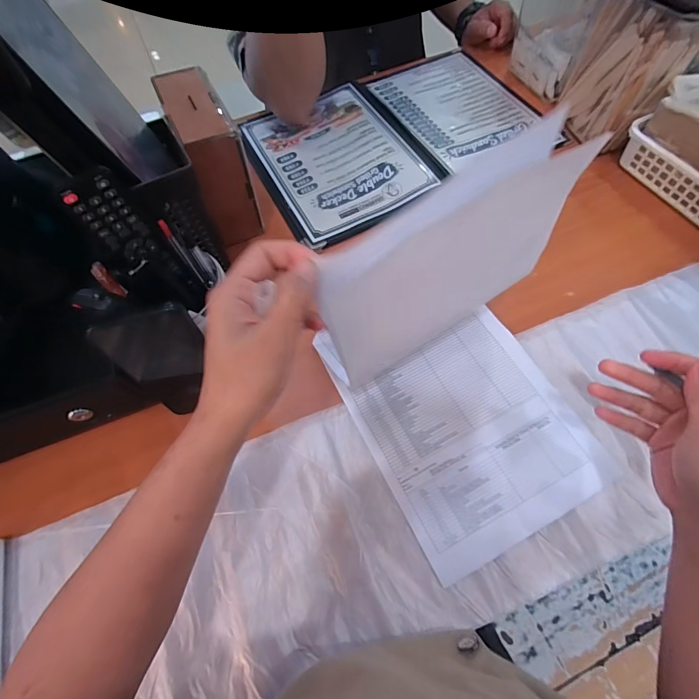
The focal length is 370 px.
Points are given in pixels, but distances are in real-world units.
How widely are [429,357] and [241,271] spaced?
27.9 centimetres

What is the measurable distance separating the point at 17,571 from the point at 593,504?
563mm

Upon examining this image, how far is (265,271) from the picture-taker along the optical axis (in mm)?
219

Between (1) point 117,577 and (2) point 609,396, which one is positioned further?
(2) point 609,396

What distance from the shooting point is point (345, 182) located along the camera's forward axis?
57.0cm

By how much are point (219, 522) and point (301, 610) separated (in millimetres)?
112

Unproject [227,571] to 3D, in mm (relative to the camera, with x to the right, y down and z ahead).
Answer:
(-116, 212, 354)

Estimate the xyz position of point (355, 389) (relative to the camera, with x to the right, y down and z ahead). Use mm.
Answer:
(7, 45, 427)

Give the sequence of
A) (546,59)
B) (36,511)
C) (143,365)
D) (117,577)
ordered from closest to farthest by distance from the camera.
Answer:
(117,577), (36,511), (143,365), (546,59)

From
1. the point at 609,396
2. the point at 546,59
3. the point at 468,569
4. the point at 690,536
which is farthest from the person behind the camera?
the point at 546,59

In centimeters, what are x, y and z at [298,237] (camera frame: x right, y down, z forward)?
(-7.4, -16.2, 53.8)

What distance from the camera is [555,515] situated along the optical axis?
1.175 feet

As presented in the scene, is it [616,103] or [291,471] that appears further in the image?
[616,103]

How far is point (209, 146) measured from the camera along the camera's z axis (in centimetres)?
41.1

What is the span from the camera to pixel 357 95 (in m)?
0.651

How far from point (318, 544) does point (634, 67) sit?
689 mm

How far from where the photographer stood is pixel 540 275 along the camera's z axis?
483mm

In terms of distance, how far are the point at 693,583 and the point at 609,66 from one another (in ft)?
2.065

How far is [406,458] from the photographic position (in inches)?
15.38

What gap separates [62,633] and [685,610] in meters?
0.392

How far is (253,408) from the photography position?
20.8 cm

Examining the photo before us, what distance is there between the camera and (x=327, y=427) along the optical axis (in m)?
0.408

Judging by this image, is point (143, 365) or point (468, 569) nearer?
point (468, 569)
